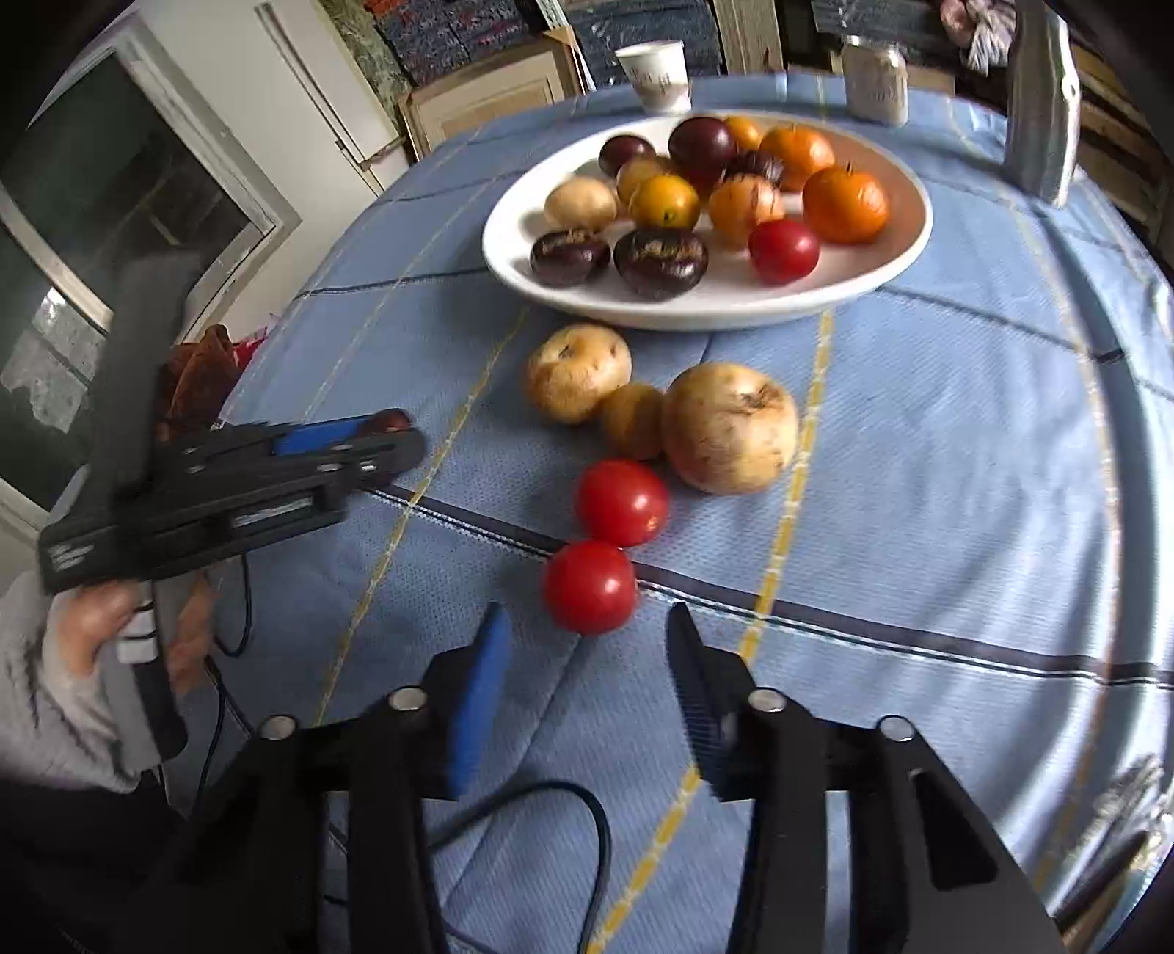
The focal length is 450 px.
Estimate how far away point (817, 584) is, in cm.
13.2
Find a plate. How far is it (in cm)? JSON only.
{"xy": [748, 310], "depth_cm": 14.2}
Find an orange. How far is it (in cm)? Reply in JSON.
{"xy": [666, 200], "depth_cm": 18.5}
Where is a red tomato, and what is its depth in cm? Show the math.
Position in the image: (588, 588)
Endpoints: (585, 541), (594, 634)
Span in the image = sqrt((594 - 585)**2 + (634 - 541)**2) = 93 px
True span ~ 2.9 cm
Distance = focal length * true span / span in the image = 450 * 2.9 / 93 = 14.0 cm
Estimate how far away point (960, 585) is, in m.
0.112
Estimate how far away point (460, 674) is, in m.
0.088
